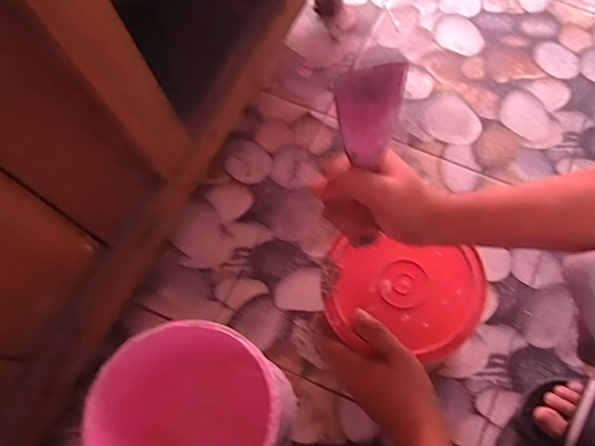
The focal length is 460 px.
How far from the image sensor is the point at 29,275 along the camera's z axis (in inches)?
18.65

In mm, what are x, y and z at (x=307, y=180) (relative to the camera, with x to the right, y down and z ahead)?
(22, -64, 733)

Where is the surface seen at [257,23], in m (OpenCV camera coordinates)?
(-0.048, -0.281, 0.712)

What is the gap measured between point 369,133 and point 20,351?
392mm

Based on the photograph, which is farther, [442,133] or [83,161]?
[442,133]

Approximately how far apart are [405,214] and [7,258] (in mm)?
346

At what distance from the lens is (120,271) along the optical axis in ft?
1.884

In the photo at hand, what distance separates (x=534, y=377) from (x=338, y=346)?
32.9 cm

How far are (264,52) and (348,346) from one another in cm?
46.8

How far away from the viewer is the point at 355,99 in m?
0.311

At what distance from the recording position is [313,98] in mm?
803

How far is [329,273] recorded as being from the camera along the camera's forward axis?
1.542ft

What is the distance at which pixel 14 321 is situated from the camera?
47.1 centimetres

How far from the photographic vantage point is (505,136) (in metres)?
0.734

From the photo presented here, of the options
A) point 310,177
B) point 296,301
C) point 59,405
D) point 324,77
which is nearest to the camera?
point 59,405

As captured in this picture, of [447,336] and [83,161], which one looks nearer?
[447,336]

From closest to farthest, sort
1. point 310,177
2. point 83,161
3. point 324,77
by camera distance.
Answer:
point 83,161, point 310,177, point 324,77

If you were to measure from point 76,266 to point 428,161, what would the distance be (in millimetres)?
505

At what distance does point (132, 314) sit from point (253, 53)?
1.335 ft

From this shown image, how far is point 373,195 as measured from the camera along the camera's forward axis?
0.351m

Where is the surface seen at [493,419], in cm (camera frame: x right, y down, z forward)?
(26.5, 26.4, 56.4)

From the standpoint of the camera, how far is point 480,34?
82.4 centimetres
